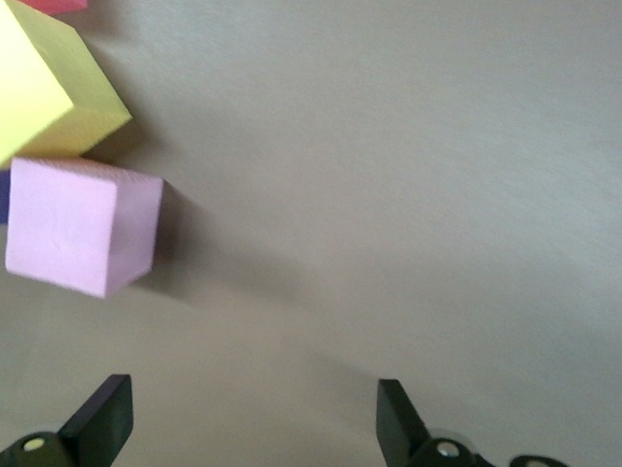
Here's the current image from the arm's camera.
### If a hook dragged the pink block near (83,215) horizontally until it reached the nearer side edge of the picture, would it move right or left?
left

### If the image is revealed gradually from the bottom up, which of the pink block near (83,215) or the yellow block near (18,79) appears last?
the yellow block

